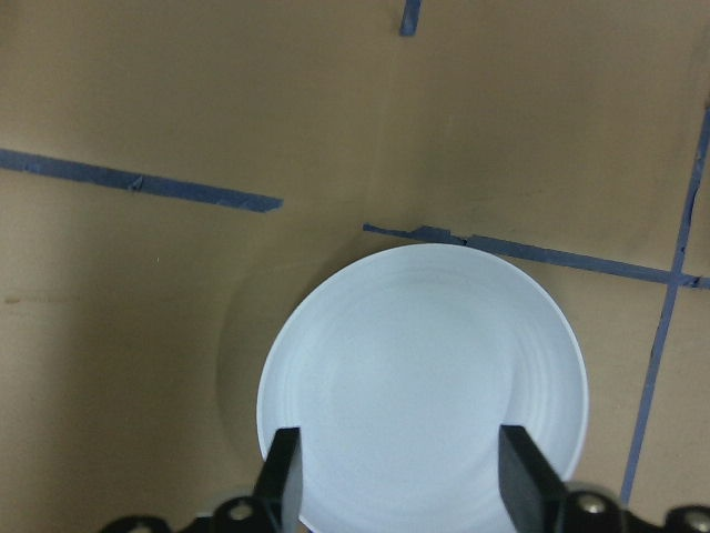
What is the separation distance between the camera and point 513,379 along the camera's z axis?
35.8 centimetres

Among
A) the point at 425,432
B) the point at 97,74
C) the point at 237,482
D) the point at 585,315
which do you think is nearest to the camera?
the point at 97,74

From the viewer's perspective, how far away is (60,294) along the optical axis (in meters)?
0.281

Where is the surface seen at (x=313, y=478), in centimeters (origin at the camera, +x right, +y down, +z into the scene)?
(-2.8, 13.3, 32.6)

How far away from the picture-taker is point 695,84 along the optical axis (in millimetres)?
371

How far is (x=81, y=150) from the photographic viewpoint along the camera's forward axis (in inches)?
10.82

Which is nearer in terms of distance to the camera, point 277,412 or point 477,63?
point 277,412

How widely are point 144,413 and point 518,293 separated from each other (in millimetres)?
237

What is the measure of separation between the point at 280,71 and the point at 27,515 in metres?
0.292

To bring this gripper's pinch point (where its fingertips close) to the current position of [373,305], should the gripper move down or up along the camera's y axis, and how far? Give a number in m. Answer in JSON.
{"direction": "up", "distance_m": 0.034}

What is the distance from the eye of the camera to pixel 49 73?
26.6 centimetres

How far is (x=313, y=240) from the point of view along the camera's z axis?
31.4 centimetres

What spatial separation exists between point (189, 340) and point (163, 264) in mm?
47

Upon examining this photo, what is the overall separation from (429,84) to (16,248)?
253 millimetres

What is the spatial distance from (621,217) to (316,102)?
0.232 metres

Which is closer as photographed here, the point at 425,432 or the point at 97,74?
the point at 97,74

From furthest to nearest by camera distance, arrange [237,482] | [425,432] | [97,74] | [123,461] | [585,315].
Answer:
1. [585,315]
2. [425,432]
3. [237,482]
4. [123,461]
5. [97,74]

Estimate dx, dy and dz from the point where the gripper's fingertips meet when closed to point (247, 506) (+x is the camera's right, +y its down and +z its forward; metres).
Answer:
(-0.036, -0.006, -0.050)

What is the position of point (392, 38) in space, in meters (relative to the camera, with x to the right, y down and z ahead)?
(0.021, -0.138, 0.309)

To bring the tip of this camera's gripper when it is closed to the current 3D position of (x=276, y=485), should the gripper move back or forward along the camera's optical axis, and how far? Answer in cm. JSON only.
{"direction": "back", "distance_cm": 3.8}

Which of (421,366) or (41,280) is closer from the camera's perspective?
(41,280)

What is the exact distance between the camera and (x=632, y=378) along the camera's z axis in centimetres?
39.3

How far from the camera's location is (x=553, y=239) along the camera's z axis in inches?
14.10

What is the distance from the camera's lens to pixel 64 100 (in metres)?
0.270

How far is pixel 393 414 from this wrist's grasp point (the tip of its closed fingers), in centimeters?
18.4

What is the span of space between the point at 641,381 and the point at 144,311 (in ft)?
1.182

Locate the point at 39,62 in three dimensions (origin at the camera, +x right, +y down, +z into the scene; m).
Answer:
(-0.164, -0.106, 0.264)
